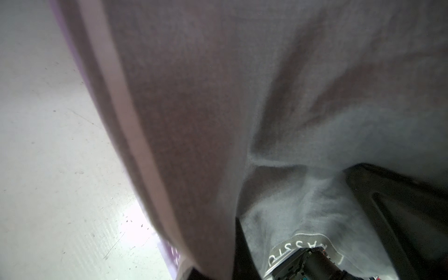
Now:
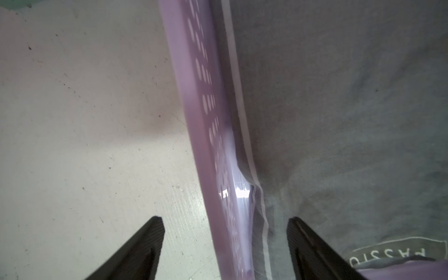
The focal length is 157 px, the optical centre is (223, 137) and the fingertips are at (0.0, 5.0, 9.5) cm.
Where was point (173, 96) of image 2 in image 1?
[67, 93]
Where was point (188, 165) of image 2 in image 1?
[91, 153]
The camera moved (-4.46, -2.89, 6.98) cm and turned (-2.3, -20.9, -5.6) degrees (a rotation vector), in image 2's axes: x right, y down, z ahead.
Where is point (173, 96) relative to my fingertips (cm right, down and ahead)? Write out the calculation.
Match in image 1: (67, 93)
Lens distortion: small
Corrected for the turn = (67, 93) rotated by (2.3, 20.9, 5.6) degrees = (156, 87)
Shift in x = 156 - 173 = -17 px
Pixels from centre = 156 - 223 = -67 px
Depth = (focal length · move right - pixels from centre · move ahead) / shift = (157 · (-4.46) - (-67) · 6.98) / (-17) = (-700.22 - (-467.66)) / (-17) = -232.56 / (-17) = 13.7 cm
Right of the camera ≈ -4.4 cm
Down from the camera ≈ -3.4 cm
From the fingertips = (right, down, depth) - fingertips = (-4.4, -3.4, 13.7) - (0.0, 5.0, 9.5) = (-4.4, -8.4, 4.2) cm
Is that point where the fingertips would close? no
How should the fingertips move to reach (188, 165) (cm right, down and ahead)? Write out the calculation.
Match in image 1: (91, 153)
Lens distortion: small
Corrected for the turn = (91, 153) rotated by (2.3, 20.9, 5.6) degrees = (168, 136)
Shift in y = 136 - 165 = -29 px
Pixels from centre = 136 - 137 = -1 px
Depth = (focal length · move down - pixels from centre · move ahead) / shift = (157 · (-2.89) - (-1) · 6.98) / (-29) = (-453.73 - (-6.98)) / (-29) = -446.75 / (-29) = 15.4 cm
Right of the camera ≈ -3.5 cm
Down from the camera ≈ 2.5 cm
From the fingertips = (right, down, depth) - fingertips = (-3.5, 2.5, 15.4) - (0.0, 5.0, 9.5) = (-3.5, -2.5, 5.9) cm
Is that point where the fingertips would close? no
